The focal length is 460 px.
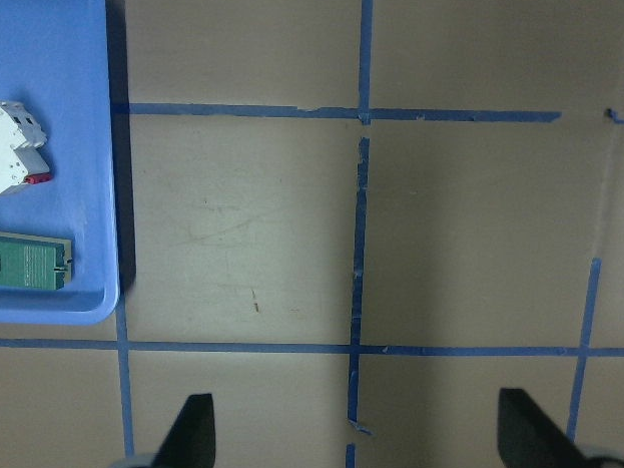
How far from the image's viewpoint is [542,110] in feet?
1.413

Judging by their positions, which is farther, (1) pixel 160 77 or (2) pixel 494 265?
(2) pixel 494 265

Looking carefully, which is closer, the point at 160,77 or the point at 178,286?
the point at 160,77

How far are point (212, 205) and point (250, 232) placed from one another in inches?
1.77

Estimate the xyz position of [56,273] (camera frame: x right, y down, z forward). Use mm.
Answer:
(-238, 36, 434)

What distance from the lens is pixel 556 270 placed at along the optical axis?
46.5 centimetres

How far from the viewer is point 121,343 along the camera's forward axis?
48.3 centimetres

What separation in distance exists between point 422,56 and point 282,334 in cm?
30.2

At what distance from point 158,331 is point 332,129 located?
26.9cm

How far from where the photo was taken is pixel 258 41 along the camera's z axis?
41.8 centimetres

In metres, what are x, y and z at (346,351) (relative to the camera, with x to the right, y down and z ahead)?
(0.036, 0.122, 0.483)

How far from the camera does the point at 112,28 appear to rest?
415mm

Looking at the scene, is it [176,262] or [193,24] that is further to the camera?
[176,262]

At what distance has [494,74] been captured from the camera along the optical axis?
42.4 centimetres

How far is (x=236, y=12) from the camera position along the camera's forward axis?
41.3cm

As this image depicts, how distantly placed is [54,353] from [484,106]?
1.626ft

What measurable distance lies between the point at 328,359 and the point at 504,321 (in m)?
0.187

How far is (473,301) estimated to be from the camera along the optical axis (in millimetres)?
472

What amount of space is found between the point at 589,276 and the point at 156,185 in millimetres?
440

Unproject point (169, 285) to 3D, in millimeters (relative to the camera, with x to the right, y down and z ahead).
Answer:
(-143, 51, 468)

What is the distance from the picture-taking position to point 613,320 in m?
0.476
